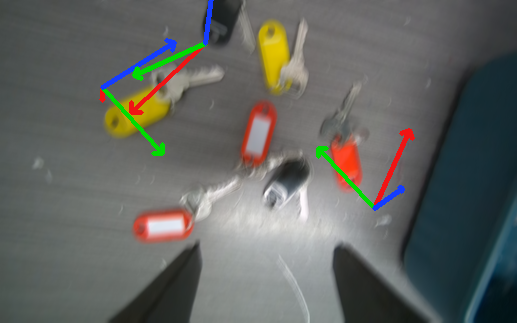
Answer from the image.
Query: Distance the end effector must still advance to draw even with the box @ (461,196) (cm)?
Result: ~4.6 cm
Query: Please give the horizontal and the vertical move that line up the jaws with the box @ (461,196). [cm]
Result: right 15.0 cm; up 0.2 cm
